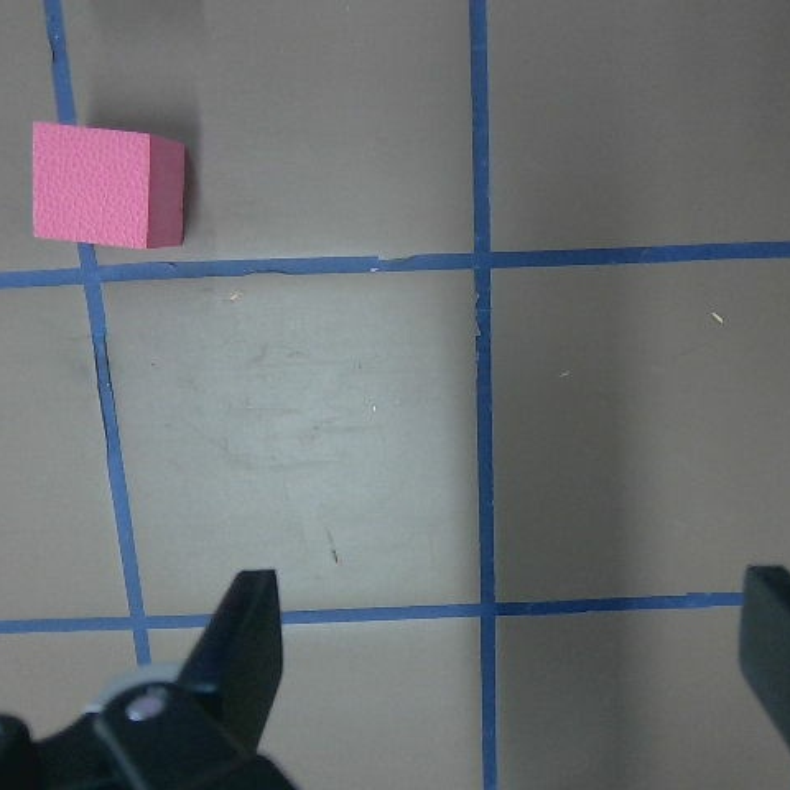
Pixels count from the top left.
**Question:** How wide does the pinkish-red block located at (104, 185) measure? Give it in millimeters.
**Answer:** Approx. 81 millimeters.

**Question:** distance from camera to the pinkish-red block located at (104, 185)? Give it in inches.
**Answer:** Approx. 15.9 inches.

